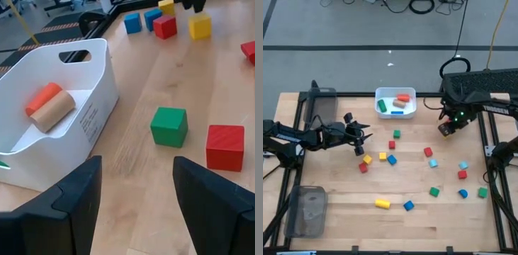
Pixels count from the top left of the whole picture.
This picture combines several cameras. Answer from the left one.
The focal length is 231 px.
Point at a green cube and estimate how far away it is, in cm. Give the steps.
Position in the image: (169, 127)
Opposite edges: (167, 145), (170, 108)
Span in pixels = √((170 − 167)² + (145 − 108)²) = 37 px
Actual span ≈ 4.0 cm
Depth = focal length × actual span ÷ span in pixels = 231 × 4.0 ÷ 37 = 25.0 cm
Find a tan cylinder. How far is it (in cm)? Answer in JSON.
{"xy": [50, 107], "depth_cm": 31.5}
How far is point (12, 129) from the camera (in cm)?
32.2
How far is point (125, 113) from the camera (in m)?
0.31
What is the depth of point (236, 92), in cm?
27.5
